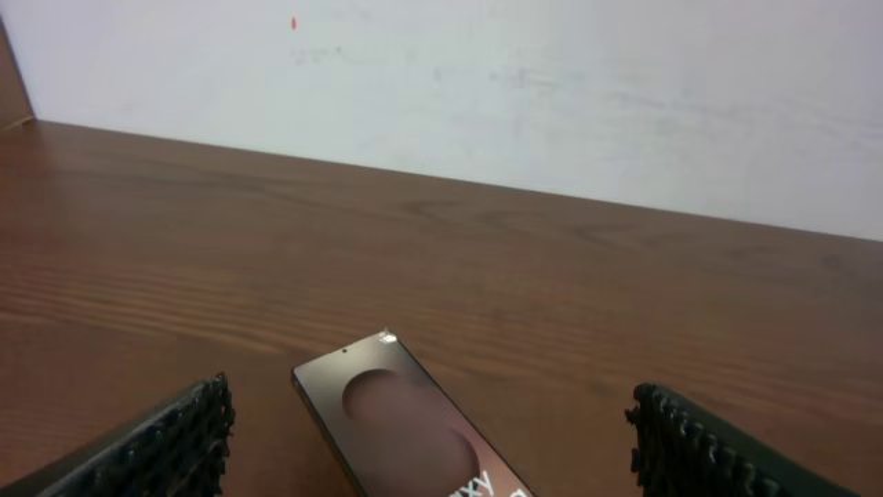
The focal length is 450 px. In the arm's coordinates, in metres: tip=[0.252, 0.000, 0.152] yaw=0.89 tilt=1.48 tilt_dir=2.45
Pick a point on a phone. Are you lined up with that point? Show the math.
Phone: pixel (411, 450)
Where the gripper would land if it went straight down: below the picture
Gap right in the picture: about 0.005 m
Gap up in the picture: about 0.095 m
Picture right, in the arm's axes = (cos(yaw), sin(yaw)) = (cos(0.89), sin(0.89)) = (0.629, 0.777)
Picture up, in the arm's axes = (-sin(yaw), cos(yaw)) = (-0.777, 0.629)
Move = gap right * picture right + gap up * picture up = 0.005 * (0.629, 0.777) + 0.095 * (-0.777, 0.629) = (-0.071, 0.064) m
Target = tip + move = (0.252, 0.000) + (-0.071, 0.064) = (0.181, 0.064) m
Distance to move = sqrt((-0.071)^2 + 0.064^2) = 0.096 m
Lined up (within 0.02 m)? 0.096 >= 0.02, so no
